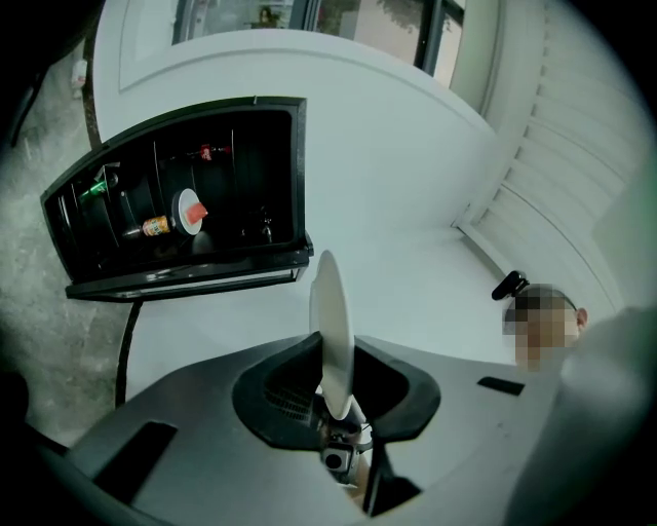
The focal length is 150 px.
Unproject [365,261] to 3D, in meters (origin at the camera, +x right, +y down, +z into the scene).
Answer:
(0.202, 0.001, 0.918)

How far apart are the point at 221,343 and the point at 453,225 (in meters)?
2.117

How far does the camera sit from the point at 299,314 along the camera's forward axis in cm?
65.7

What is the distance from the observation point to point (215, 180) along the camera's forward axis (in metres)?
0.443

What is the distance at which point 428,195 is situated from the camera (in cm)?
101.7

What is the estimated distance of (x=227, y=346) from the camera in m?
0.514

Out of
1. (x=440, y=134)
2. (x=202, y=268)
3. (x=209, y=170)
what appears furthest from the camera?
(x=440, y=134)

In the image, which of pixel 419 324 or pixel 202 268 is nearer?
pixel 202 268

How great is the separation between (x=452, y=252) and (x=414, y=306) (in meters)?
0.781

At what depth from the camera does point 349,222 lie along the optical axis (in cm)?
92.7

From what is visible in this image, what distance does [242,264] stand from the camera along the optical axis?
34.6 centimetres

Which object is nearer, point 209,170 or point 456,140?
point 209,170

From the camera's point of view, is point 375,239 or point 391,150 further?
point 375,239

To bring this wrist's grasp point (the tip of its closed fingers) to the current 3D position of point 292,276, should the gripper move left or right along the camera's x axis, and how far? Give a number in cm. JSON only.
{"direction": "left", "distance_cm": 19.4}

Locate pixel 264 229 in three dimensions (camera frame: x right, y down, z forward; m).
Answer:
(-0.188, -0.088, 0.405)

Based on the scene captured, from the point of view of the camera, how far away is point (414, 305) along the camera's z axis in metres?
0.775

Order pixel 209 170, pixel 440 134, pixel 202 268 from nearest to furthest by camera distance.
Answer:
pixel 202 268 → pixel 209 170 → pixel 440 134

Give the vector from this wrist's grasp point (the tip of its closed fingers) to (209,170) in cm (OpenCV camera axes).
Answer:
(-43.3, -37.2, 30.0)

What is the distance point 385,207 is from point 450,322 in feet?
2.655

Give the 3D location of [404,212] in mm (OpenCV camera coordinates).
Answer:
(529, -359, 1043)

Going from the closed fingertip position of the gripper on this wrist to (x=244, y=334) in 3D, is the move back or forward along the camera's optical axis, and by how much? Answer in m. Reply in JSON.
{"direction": "forward", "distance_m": 0.451}

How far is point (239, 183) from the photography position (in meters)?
0.501

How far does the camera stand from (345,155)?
662 mm

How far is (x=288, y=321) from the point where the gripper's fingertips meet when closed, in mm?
593

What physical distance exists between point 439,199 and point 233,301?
158.6 centimetres

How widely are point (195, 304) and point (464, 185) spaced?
2.125 m

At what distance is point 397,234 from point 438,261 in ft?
1.236
